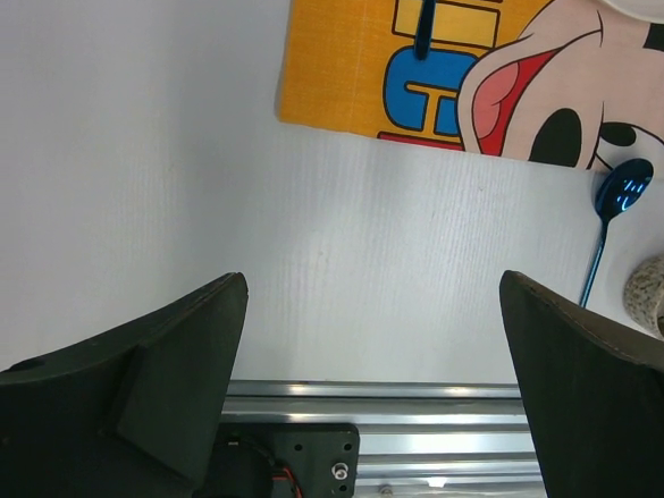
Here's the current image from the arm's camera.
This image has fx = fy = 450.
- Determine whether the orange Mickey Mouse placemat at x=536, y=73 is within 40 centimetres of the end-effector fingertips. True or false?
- True
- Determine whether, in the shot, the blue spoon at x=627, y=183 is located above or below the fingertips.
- Above
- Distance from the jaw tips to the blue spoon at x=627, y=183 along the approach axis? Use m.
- ~0.162 metres
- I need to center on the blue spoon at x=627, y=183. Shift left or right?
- Right
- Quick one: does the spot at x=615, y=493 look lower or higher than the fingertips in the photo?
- Lower
